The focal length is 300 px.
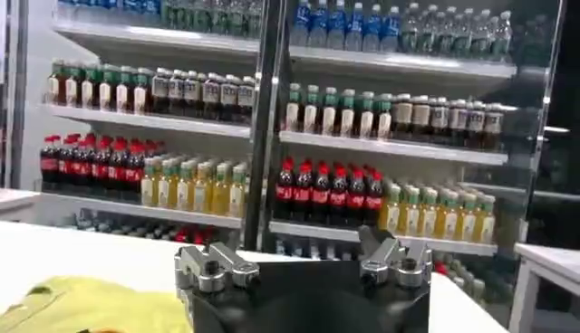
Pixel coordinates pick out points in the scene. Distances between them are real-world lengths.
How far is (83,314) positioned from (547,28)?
156.0 cm

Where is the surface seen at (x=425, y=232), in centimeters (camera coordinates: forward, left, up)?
(116.7, -51.4, -23.3)

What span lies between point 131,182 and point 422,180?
50.87 inches

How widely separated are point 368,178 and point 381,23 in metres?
0.62

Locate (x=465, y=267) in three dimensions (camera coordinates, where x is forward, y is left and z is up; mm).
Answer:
(1307, -753, -417)

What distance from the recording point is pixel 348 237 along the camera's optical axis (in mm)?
1147

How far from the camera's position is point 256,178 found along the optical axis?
3.529ft

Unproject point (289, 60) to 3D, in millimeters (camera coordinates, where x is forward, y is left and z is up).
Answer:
(1179, 17, 441)

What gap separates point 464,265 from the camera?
1.33 metres

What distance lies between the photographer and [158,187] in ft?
3.92

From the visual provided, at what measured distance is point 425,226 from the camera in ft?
3.82

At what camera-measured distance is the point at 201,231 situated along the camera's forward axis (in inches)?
51.30

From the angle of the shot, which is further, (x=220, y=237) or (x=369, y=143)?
(x=220, y=237)

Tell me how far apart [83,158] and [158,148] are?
28.7cm

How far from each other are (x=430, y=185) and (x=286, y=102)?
69.1 cm

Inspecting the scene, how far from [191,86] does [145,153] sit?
33.8 centimetres

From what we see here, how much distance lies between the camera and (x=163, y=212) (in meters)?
1.16

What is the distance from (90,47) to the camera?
1393 mm

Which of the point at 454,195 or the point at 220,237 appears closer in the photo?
the point at 454,195

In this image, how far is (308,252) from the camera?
130.4 cm
